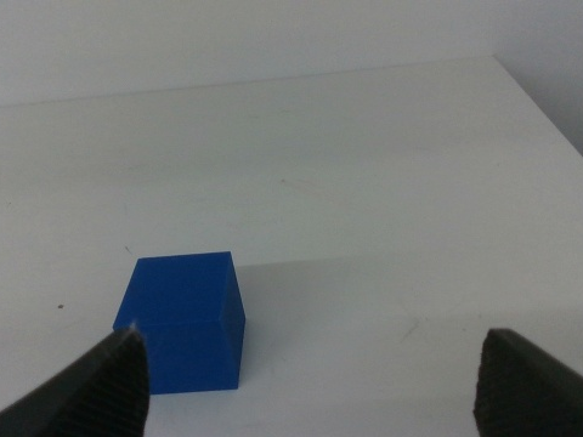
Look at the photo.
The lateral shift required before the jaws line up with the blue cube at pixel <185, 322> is 0.051 m to the left.
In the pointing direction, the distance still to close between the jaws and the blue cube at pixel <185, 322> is 0.116 m.
